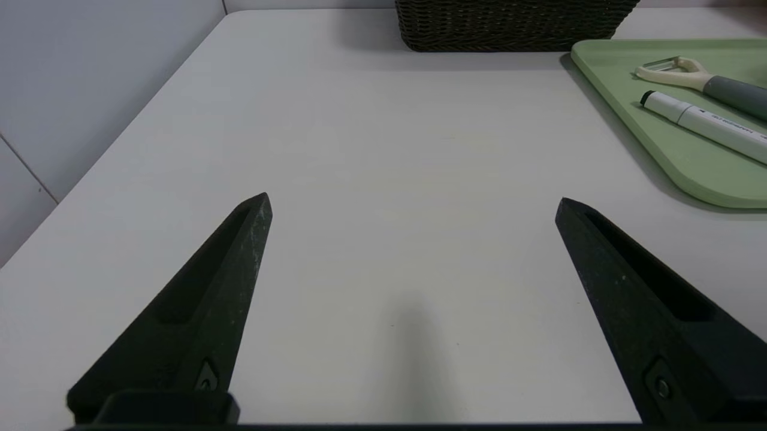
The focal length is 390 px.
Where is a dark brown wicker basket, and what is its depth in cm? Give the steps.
Position in the image: (443, 24)
Endpoints: (399, 25), (618, 25)
Span in pixels = 618 − 399 = 219 px
Physical span ≈ 23.5 cm
Depth = focal length × physical span / span in pixels = 390 × 23.5 / 219 = 41.8 cm
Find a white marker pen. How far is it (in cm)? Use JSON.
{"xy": [720, 129], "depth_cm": 29.3}
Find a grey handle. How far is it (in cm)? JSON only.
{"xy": [736, 93], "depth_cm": 33.1}
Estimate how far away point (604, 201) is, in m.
0.257
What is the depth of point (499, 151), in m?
0.299
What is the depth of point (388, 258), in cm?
22.6
